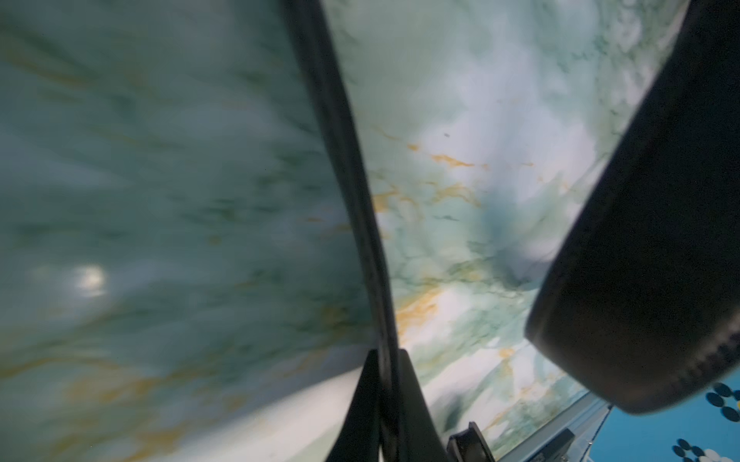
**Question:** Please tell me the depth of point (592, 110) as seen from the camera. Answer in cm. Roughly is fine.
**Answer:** Roughly 12 cm from the viewpoint.

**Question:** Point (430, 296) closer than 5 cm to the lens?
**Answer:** no

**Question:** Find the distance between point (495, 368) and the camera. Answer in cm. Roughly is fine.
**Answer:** It's roughly 16 cm from the lens.

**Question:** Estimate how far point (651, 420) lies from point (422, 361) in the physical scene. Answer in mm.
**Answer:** About 595 mm, straight-line.

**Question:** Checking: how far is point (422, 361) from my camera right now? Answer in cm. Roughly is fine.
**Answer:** Its depth is about 12 cm.

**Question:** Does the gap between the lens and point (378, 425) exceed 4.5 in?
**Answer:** no

